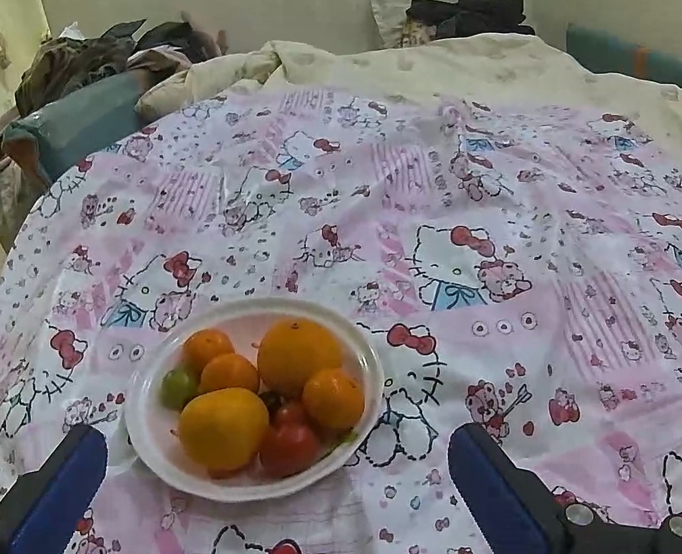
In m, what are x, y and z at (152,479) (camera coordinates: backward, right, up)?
(-0.249, -0.130, -0.144)

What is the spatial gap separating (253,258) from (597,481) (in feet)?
1.24

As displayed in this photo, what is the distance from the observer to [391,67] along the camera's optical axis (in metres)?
1.16

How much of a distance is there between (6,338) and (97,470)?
1.430 feet

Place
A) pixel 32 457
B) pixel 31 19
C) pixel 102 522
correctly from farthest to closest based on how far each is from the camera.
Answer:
pixel 31 19 → pixel 32 457 → pixel 102 522

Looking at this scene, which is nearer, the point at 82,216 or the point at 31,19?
the point at 82,216

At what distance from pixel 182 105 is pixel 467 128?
0.62 m

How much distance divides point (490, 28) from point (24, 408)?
165.8 cm

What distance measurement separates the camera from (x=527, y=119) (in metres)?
0.74

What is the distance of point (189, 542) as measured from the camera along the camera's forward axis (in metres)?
0.22

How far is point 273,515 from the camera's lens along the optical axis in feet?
0.76

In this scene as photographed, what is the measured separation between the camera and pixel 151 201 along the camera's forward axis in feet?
1.79

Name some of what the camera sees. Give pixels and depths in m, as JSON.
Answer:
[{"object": "green fruit", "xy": [179, 387], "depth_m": 0.301}, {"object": "cloth", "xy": [531, 293], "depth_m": 0.352}, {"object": "white plate", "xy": [145, 421], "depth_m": 0.274}]

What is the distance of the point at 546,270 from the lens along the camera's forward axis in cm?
36.2

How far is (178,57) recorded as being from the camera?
0.89 m

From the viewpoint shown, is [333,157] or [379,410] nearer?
[379,410]

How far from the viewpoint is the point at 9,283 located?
411 millimetres

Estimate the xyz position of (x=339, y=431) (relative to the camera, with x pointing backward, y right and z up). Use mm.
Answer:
(-269, 1, -103)
